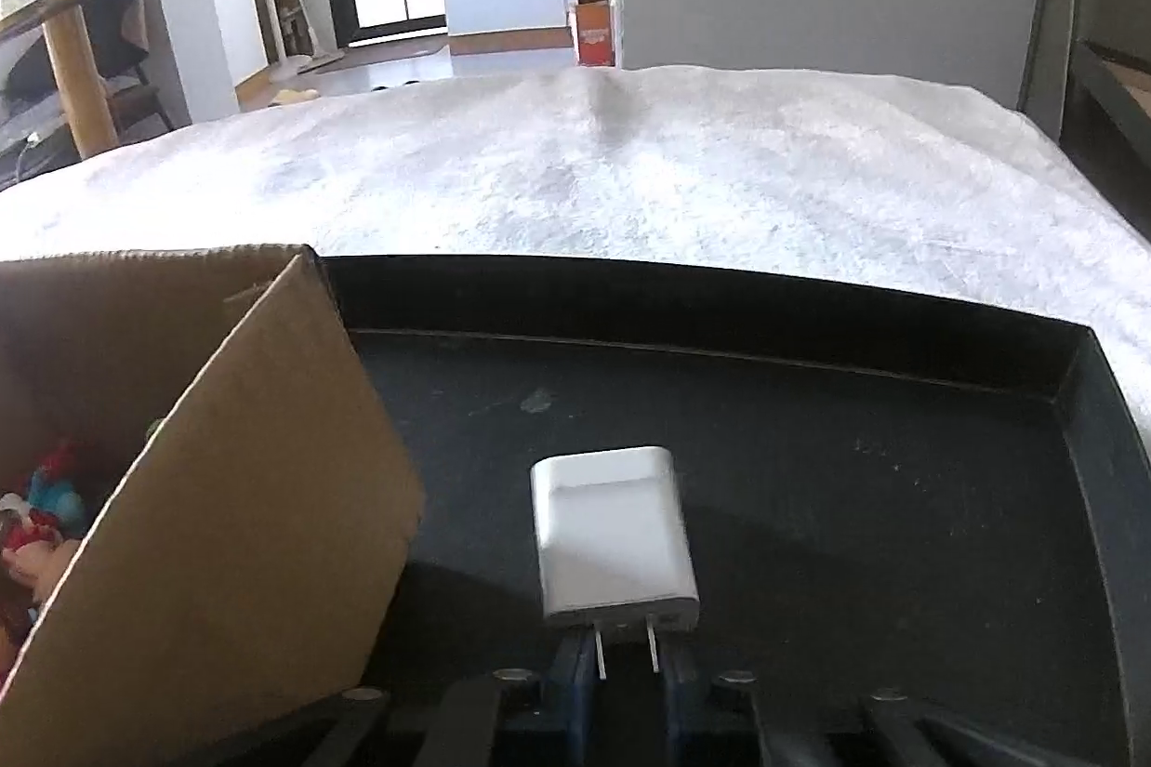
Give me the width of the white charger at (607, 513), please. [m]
0.031 metres
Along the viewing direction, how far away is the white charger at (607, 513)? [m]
0.149 metres
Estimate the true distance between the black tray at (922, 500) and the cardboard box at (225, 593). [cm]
18.6 centimetres
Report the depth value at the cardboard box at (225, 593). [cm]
10.0 centimetres
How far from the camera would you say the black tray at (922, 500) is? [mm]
199 millimetres
